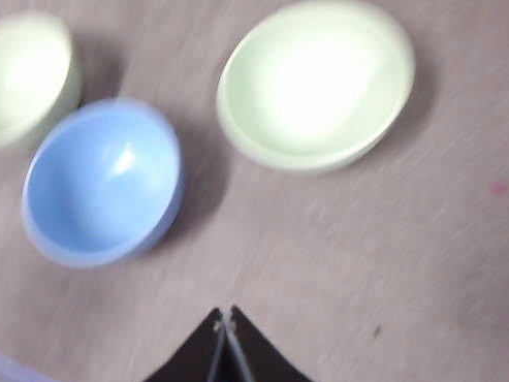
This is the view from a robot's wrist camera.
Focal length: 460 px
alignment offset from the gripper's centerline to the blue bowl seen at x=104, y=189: 11.0 cm to the left, then 4.7 cm down
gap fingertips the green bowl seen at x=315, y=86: 30.3 cm
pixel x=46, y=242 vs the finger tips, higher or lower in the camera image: higher
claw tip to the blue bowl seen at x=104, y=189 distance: 31.9 cm
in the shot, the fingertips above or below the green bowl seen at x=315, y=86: below
